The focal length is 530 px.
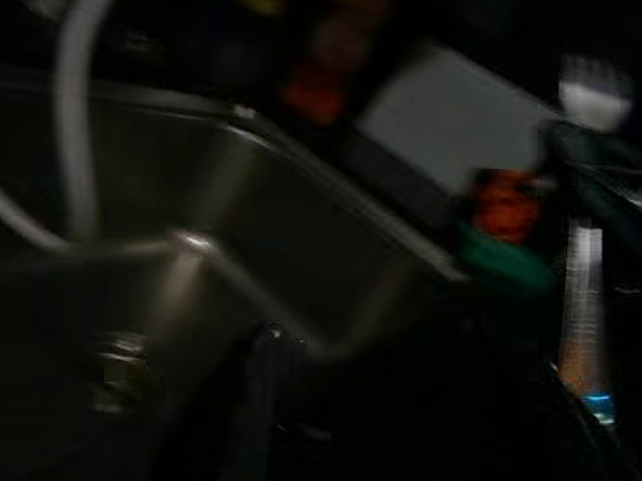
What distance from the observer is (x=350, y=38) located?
0.685m

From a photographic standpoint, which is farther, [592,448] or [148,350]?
[148,350]

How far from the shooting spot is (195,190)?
0.659 meters

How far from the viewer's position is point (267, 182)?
25.55 inches

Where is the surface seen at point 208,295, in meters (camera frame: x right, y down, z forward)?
(-0.138, 0.069, 0.651)

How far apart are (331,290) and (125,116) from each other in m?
0.298

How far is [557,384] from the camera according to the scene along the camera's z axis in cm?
8.2

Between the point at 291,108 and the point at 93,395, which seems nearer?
the point at 93,395

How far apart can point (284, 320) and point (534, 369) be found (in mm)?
570

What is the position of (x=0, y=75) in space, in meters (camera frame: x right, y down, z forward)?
(-0.249, -0.129, 0.411)

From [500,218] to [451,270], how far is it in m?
0.081

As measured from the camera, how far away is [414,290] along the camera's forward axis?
23.35 inches

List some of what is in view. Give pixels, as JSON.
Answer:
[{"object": "fork", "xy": [584, 289]}]

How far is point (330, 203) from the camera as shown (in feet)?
2.052

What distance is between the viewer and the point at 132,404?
0.482 metres

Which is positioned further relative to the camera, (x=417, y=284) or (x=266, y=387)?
(x=417, y=284)

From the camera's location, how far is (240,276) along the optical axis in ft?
2.189

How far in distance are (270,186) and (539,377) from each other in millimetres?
580
